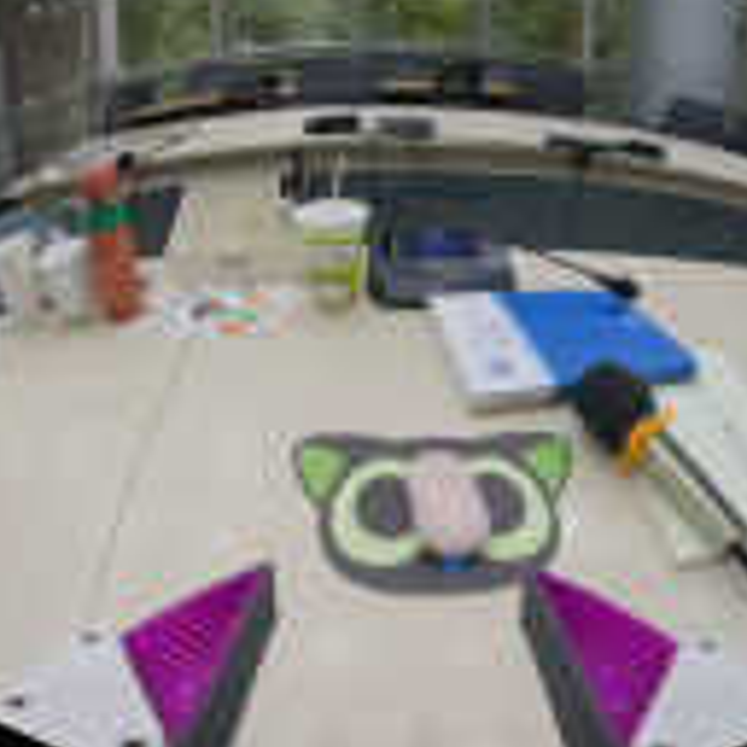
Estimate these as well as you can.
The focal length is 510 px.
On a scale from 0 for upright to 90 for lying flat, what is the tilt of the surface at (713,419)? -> 87°.
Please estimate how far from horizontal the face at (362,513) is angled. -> 1°.
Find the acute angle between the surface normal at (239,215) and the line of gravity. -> 30°.
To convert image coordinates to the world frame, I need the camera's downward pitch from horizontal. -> 37°.
